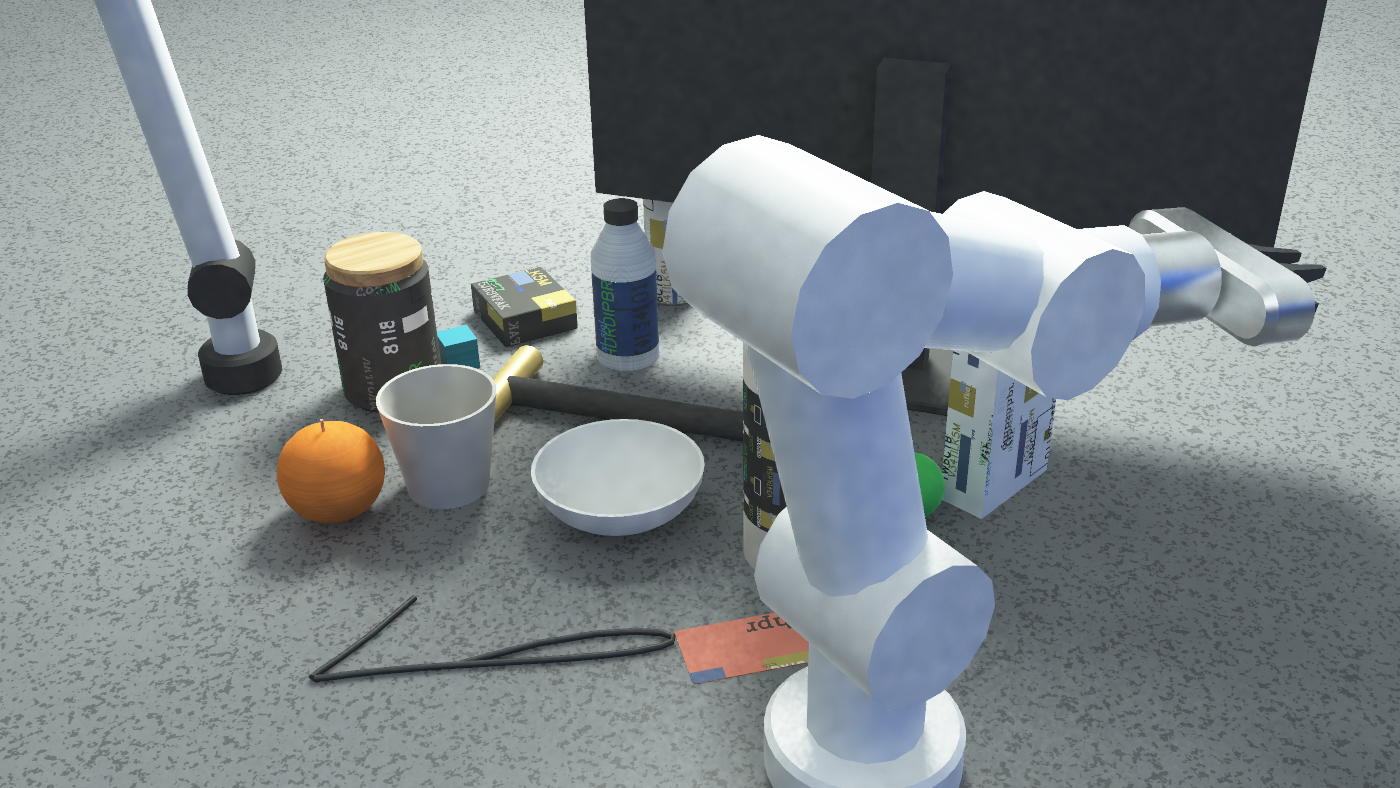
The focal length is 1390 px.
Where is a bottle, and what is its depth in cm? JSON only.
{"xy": [624, 290], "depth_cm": 121.5}
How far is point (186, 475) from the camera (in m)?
1.125
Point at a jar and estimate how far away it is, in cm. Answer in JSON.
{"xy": [379, 312], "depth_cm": 114.6}
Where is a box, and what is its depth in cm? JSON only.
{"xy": [524, 306], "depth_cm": 130.0}
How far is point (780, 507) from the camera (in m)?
0.963
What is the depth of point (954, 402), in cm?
102.7
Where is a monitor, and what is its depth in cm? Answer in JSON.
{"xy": [968, 104], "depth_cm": 112.1}
